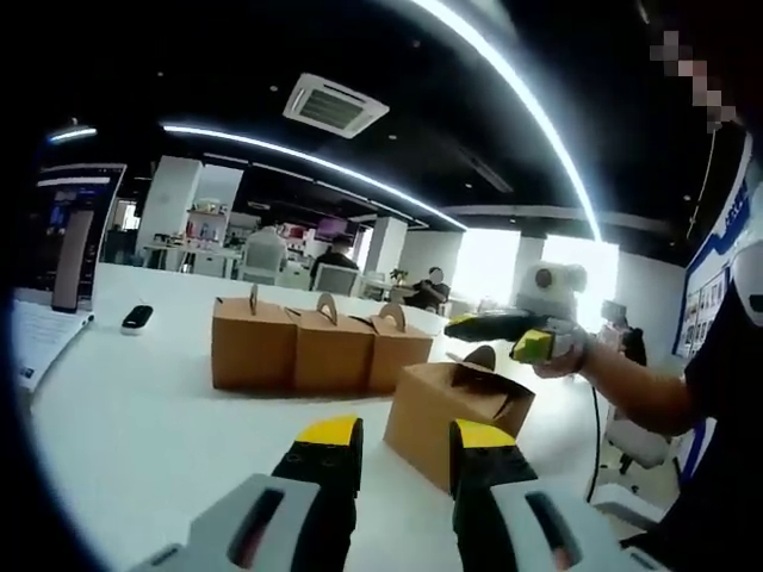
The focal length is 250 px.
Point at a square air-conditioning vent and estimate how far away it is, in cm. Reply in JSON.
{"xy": [322, 104], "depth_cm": 174.4}
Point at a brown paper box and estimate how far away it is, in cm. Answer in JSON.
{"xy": [335, 342], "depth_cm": 28.0}
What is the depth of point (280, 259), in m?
2.504
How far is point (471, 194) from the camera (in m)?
3.852
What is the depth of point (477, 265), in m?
4.940
